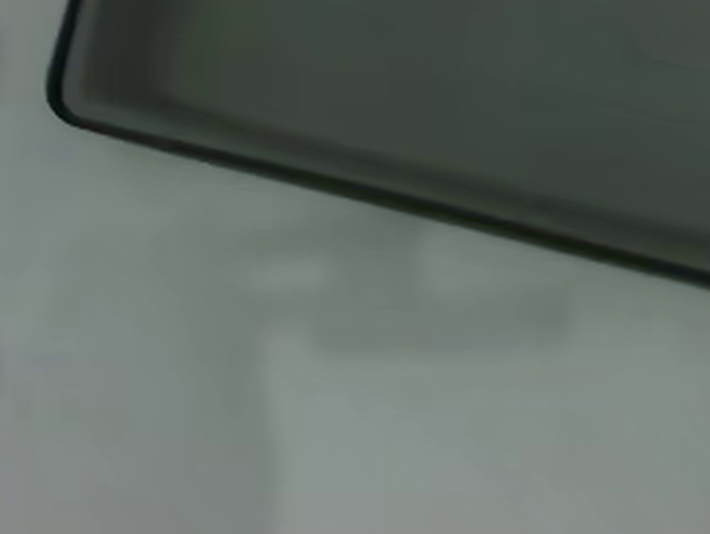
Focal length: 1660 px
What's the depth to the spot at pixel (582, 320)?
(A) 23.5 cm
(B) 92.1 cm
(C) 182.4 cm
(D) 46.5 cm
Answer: (A)
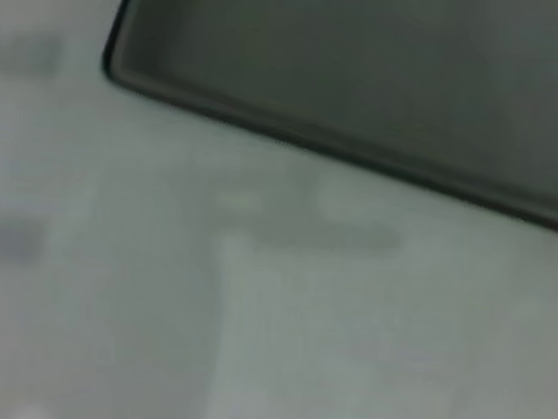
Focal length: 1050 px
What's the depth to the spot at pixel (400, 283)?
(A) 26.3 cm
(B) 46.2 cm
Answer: (A)
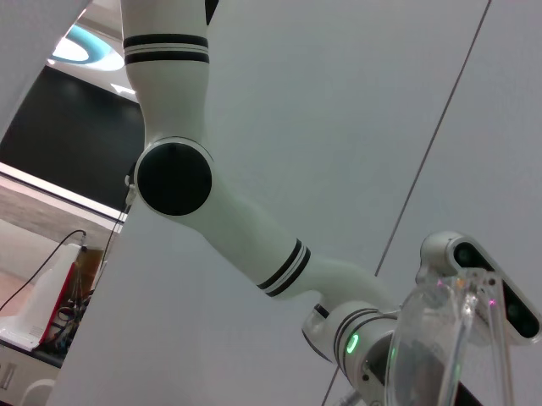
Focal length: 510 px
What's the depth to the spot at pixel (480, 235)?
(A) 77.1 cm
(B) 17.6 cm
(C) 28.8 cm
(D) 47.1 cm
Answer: (A)
